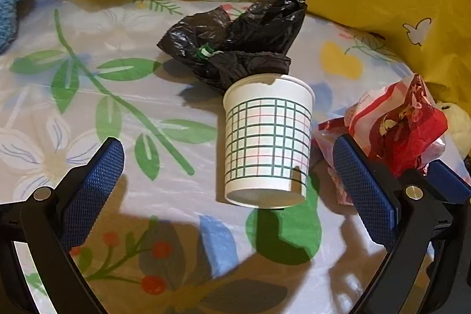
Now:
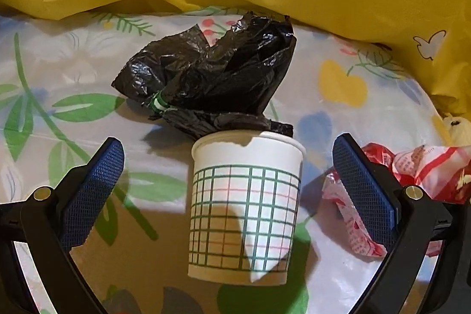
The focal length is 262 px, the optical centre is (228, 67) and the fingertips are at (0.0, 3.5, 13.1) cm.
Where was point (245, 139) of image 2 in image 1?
[270, 79]
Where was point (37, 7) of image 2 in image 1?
out of view
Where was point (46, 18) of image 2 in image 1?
out of view
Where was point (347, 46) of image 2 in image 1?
[344, 31]
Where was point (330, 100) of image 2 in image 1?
[331, 73]
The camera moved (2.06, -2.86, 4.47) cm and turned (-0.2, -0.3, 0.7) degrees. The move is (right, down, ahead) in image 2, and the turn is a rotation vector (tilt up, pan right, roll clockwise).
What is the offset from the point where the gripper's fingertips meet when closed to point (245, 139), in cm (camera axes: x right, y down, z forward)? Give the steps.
Same point in image 1: (270, 79)
Lens distortion: small
With the camera's turn undone = (270, 79) rotated by (0.2, 0.3, -0.7) degrees = (272, 78)
Shift in y = 78 - 139 = -61 px
Pixels from centre = 78 - 67 = 11 px
Depth = (focal length * move down - pixels from centre * move ahead) / shift = (262 * (-2.86) - 11 * 4.47) / (-61) = (-749.32 - 49.17) / (-61) = -798.49 / (-61) = 13.1 cm
Right of the camera = (x - centre x) * depth / focal length = (245 - 228) * 13.1 / 262 = 0.8 cm
Down from the camera = (y - centre y) * depth / focal length = (139 - 67) * 13.1 / 262 = 3.6 cm
From the fingertips = (right, down, depth) - fingertips = (0.8, 3.6, 13.1) - (0.0, 3.5, 13.1) = (0.8, 0.1, 0.0) cm
Between the fingers? yes
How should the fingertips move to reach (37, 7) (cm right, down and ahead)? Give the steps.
Same point in image 1: out of view, so can't triangulate
Depth: about 18.5 cm
Right of the camera: about -17.2 cm
Down from the camera: about -5.4 cm
From the fingertips = (right, down, depth) - fingertips = (-17.2, -5.4, 18.5) - (0.0, 3.5, 13.1) = (-17.2, -8.9, 5.4) cm
Between the fingers? no
